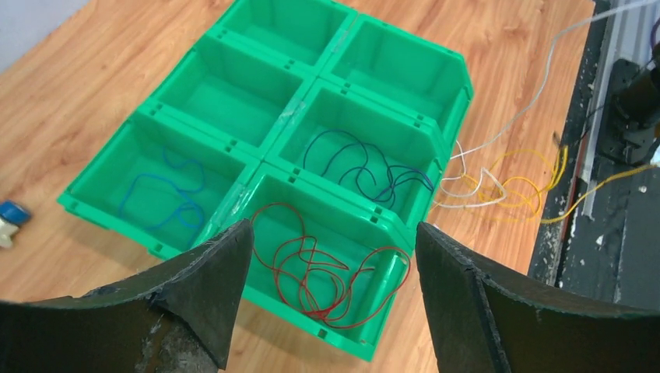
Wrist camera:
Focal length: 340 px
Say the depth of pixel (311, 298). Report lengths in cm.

35.9 centimetres

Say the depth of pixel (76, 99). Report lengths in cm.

42.7 centimetres

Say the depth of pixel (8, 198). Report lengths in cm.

37.2 centimetres

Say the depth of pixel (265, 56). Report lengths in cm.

38.1 centimetres

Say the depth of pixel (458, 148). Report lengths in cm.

45.4 centimetres

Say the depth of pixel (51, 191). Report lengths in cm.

38.0 centimetres

